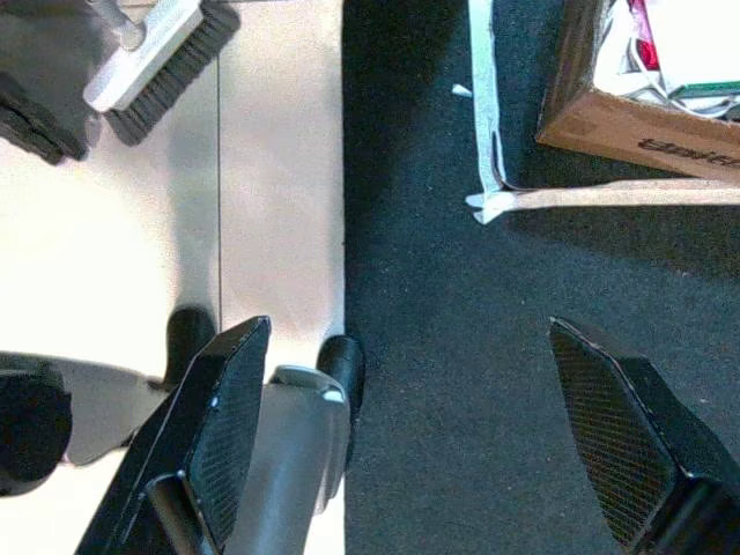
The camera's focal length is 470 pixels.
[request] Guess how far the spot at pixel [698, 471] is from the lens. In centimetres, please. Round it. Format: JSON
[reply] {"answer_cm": 7}
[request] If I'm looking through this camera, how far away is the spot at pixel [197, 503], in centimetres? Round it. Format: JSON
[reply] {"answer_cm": 7}
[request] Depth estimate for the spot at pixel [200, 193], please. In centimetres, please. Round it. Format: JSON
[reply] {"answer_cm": 67}
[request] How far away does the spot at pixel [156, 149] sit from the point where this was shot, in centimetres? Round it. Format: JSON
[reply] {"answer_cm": 67}
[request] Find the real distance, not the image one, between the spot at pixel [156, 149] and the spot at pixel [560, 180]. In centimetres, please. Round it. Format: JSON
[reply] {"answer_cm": 56}
